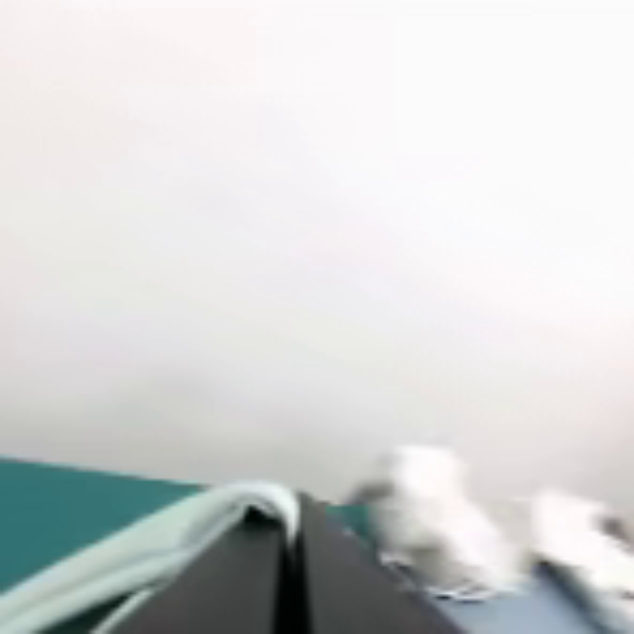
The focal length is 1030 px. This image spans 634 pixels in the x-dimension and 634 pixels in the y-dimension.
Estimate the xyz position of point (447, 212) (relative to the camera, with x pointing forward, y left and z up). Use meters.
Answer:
(0.729, -0.091, 0.073)

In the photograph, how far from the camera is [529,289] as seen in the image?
0.823 meters

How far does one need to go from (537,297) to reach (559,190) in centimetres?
10.0

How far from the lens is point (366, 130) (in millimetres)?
654

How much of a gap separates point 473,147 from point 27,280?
12.16 inches

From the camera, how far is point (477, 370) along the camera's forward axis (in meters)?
0.854

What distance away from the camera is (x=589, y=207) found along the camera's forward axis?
31.50 inches

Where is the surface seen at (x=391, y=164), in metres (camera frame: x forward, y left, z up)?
(0.681, -0.049, 0.099)

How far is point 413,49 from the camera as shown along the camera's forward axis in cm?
63.4

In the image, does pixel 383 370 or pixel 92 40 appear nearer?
pixel 92 40

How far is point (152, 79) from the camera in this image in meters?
0.563

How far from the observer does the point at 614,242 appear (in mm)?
840

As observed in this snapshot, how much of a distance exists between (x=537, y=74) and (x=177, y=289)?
0.911 ft

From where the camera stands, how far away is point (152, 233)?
61.9 centimetres

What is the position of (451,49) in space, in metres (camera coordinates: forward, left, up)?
(0.649, -0.083, 0.165)

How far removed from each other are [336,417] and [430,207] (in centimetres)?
18.4

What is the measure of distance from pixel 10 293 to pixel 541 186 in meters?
0.388

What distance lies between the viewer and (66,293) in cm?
61.3

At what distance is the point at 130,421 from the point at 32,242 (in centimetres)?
16.4

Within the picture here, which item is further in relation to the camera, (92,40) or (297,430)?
(297,430)
